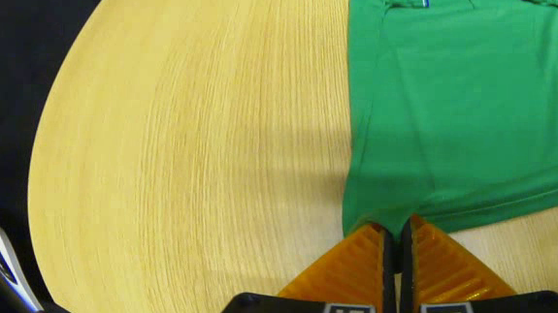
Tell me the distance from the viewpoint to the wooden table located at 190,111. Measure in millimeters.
Approximately 270mm.
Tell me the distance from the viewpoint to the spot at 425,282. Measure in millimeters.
Approximately 91mm.
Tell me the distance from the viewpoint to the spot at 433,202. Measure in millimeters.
Approximately 191mm.
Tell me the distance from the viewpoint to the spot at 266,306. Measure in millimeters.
Approximately 85mm.
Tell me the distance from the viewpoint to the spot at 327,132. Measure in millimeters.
Approximately 236mm.
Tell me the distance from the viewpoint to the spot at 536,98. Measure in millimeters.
Approximately 196mm.
